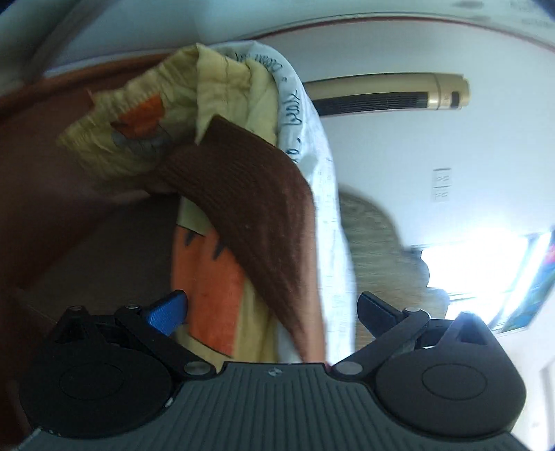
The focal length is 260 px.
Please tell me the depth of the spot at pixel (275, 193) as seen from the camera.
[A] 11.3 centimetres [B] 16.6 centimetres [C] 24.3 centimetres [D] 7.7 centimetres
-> B
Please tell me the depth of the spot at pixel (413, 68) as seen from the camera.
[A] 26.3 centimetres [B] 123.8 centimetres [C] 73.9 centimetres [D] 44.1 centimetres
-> C
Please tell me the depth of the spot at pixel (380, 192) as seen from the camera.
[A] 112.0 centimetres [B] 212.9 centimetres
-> A
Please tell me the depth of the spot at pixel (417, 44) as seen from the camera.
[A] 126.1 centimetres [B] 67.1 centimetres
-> B
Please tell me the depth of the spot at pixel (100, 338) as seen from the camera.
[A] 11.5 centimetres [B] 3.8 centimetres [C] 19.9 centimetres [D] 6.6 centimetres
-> D
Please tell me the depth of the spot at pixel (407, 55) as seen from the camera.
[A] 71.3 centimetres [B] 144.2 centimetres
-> A
